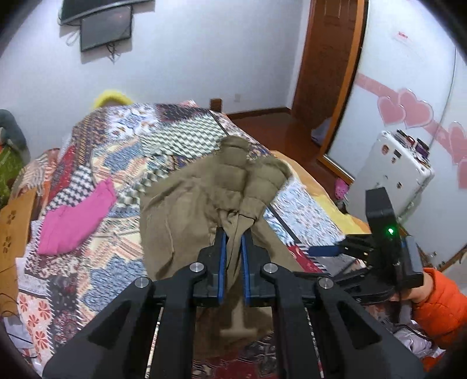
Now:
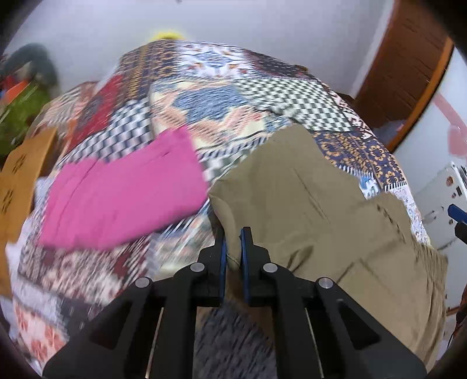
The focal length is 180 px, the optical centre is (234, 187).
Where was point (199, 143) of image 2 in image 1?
[116, 185]
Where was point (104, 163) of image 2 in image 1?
[71, 207]
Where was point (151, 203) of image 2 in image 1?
[91, 219]
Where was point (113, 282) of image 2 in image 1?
[75, 260]
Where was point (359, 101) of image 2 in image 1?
[294, 109]
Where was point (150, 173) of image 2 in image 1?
[93, 206]
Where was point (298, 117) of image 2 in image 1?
[184, 150]
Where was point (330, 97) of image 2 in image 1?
[218, 124]
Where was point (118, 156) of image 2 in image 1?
[78, 202]
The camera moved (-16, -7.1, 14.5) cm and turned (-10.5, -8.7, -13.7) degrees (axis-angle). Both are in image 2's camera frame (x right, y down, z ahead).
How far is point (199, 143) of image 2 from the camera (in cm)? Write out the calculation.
In image 1: (116, 185)
Lens distortion: too large to triangulate
Depth by eye ~ 24.5 cm
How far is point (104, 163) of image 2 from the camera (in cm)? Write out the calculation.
In image 1: (71, 207)
Lens distortion: too large to triangulate
Depth by eye ~ 25.0 cm
